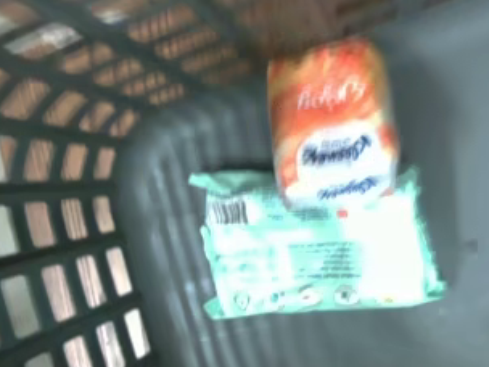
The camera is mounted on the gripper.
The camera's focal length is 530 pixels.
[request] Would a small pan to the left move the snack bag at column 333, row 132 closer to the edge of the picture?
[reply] Yes
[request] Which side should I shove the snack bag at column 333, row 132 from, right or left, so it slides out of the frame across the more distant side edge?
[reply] Right
